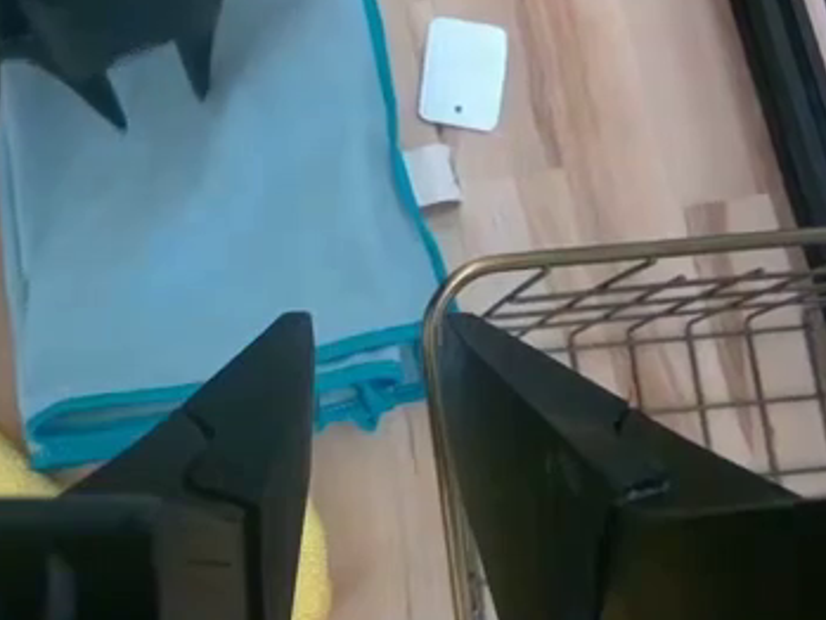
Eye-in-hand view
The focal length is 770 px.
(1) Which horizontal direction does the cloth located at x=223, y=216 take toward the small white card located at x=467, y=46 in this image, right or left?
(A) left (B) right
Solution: B
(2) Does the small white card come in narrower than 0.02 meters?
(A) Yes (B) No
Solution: B
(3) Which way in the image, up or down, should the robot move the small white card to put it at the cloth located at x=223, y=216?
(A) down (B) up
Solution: A
